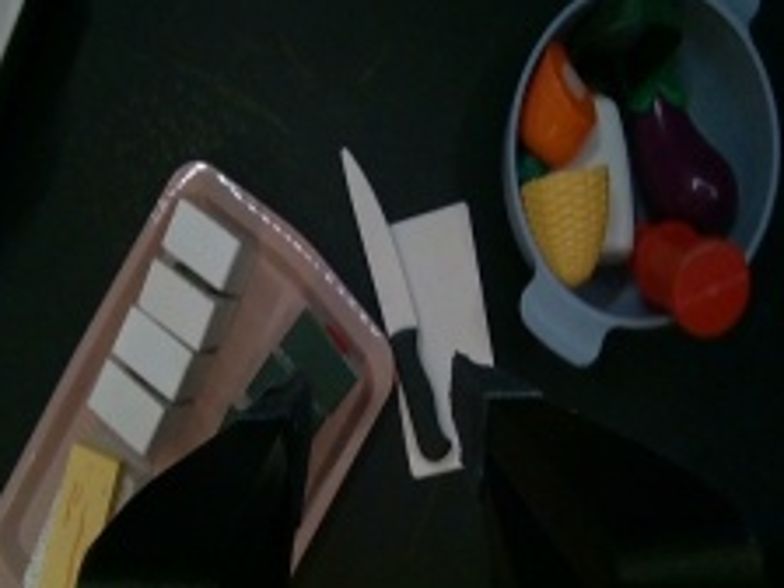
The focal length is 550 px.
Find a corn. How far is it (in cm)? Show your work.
Pixel: (572, 218)
Edge pixels: (530, 227), (603, 227)
Size in pixels = 603 - 530 = 73 px
Real size ≈ 3.0 cm
Distance from the camera = focal length * real size / size in pixels = 550 * 3.0 / 73 = 22.6 cm
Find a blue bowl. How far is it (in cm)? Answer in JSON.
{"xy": [719, 22], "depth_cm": 24.4}
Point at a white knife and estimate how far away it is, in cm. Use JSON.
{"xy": [386, 274], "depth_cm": 29.6}
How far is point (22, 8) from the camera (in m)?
0.279
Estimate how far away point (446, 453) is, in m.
0.295
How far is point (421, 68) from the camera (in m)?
0.298
